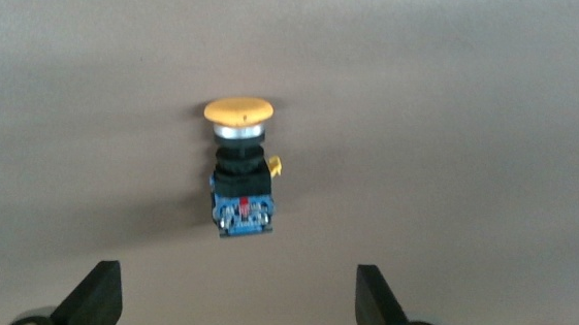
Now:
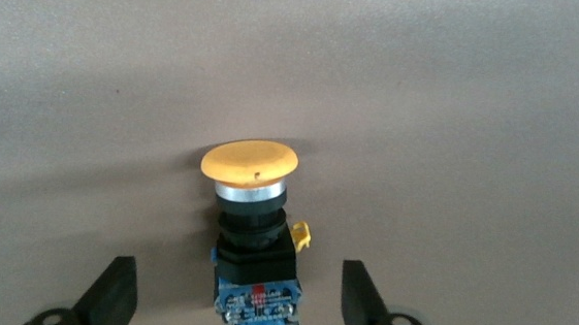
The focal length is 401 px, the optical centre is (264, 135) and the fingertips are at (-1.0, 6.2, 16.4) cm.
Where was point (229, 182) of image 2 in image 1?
[224, 122]
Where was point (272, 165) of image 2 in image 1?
[256, 111]
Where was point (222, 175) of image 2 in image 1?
[219, 118]
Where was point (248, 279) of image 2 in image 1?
[236, 195]
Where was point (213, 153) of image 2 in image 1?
[212, 104]
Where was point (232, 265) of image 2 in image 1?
[225, 185]
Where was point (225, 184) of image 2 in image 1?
[221, 124]
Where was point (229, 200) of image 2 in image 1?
[223, 137]
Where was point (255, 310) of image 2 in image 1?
[241, 217]
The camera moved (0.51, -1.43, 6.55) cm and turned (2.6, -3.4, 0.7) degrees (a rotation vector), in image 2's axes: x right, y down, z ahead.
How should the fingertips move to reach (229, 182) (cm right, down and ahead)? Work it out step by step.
In image 1: (224, 122)
Lens distortion: small
Without the rotation = (224, 122) rotated by (-2.6, 3.4, -0.7) degrees = (248, 141)
Disparity in y = 141 - 182 = -41 px
Pixels from centre = 141 - 135 = 6 px
Depth = (focal length × move down - pixels from centre × move ahead) / disparity = (401 × (-1.43) - 6 × 6.55) / (-41) = (-573.43 - 39.3) / (-41) = -612.73 / (-41) = 14.9 cm
Right of the camera = (x - centre x) × depth / focal length = (229 - 264) × 14.9 / 401 = -1.3 cm
Down from the camera = (y - centre y) × depth / focal length = (182 - 135) × 14.9 / 401 = 1.7 cm
From the fingertips = (right, down, depth) - fingertips = (-1.3, 1.7, 14.9) - (-1.0, 6.2, 16.4) = (-0.3, -4.5, -1.5) cm
Between the fingers? no
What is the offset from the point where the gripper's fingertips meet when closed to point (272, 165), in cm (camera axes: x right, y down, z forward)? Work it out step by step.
In image 1: (256, 111)
Lens distortion: small
Without the rotation = (256, 111) rotated by (-2.6, 3.4, -0.7) degrees = (280, 129)
Disparity in y = 129 - 165 = -36 px
Pixels from centre = 129 - 135 = -6 px
Depth = (focal length × move down - pixels from centre × move ahead) / disparity = (401 × (-1.43) - (-6) × 6.55) / (-36) = (-573.43 - (-39.3)) / (-36) = -534.13 / (-36) = 14.8 cm
Right of the camera = (x - centre x) × depth / focal length = (272 - 264) × 14.8 / 401 = 0.3 cm
Down from the camera = (y - centre y) × depth / focal length = (165 - 135) × 14.8 / 401 = 1.1 cm
From the fingertips = (right, down, depth) - fingertips = (0.3, 1.1, 14.8) - (-1.0, 6.2, 16.4) = (1.3, -5.1, -1.6) cm
Between the fingers? no
